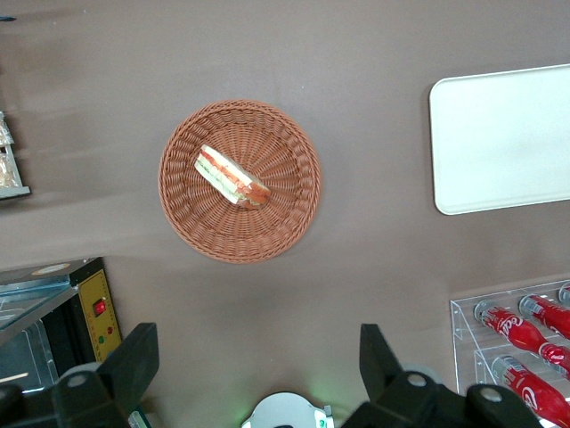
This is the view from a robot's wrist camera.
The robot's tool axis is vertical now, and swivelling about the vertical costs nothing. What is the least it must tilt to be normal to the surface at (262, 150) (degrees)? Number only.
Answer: 0
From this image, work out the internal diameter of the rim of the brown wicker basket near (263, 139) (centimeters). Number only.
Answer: 28
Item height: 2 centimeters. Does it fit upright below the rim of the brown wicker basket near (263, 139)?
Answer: Yes
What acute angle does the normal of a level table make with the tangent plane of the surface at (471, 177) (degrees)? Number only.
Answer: 90
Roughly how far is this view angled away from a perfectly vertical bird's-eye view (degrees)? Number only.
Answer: 9
